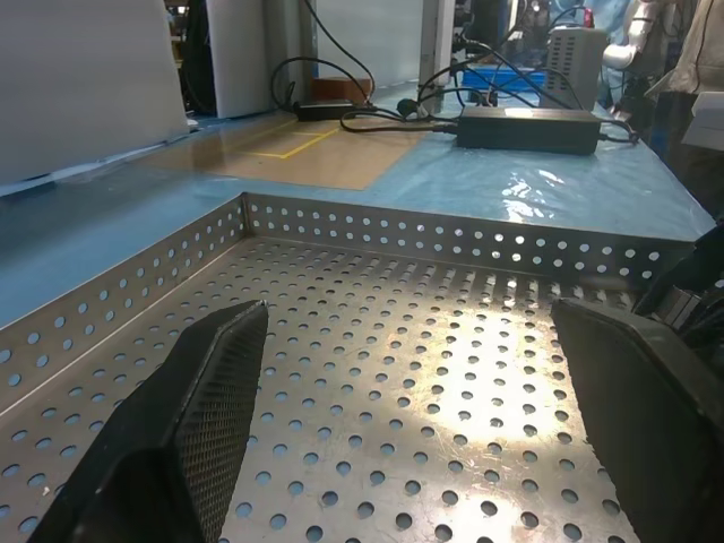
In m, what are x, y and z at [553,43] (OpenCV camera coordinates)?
(0.379, -0.472, 0.866)

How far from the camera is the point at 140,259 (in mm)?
284

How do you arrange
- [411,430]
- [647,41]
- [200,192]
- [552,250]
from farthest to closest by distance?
[647,41]
[200,192]
[552,250]
[411,430]

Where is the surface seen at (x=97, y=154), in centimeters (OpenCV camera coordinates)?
(-35.7, -16.7, 57.9)

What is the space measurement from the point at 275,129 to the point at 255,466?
0.70 m

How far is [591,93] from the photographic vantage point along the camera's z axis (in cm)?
86.0

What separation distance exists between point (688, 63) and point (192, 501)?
1.44 m

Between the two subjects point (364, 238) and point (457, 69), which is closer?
point (364, 238)

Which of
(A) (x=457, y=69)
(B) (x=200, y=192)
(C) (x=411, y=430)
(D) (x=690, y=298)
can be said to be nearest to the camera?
(C) (x=411, y=430)

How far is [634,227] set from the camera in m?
0.39

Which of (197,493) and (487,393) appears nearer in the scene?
(197,493)

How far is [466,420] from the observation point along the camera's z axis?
20.8 cm

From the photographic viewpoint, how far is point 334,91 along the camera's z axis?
35.49 inches

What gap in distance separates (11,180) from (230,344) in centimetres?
56.4

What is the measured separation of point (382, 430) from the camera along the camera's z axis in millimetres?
200

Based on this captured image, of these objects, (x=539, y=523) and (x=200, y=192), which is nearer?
(x=539, y=523)

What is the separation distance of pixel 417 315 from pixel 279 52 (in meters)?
0.79

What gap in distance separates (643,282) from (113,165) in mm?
637

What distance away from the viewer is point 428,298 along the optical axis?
0.30m

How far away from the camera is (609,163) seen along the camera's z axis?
597 mm

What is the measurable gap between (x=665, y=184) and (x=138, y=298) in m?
0.57

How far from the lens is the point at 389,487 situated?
0.572 ft

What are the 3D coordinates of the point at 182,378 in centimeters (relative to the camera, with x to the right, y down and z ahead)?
(-2.7, 1.5, 6.6)
